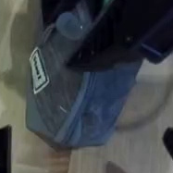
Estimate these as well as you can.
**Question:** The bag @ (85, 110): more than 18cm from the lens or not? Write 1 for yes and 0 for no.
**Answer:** 1

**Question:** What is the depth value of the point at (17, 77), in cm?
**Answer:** about 32cm

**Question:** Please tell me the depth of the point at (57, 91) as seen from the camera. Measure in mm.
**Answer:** about 265mm

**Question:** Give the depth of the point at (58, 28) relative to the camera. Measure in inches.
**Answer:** about 10in

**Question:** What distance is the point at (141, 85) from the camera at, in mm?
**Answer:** about 353mm

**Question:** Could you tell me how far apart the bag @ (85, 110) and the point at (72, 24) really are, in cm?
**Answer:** about 7cm

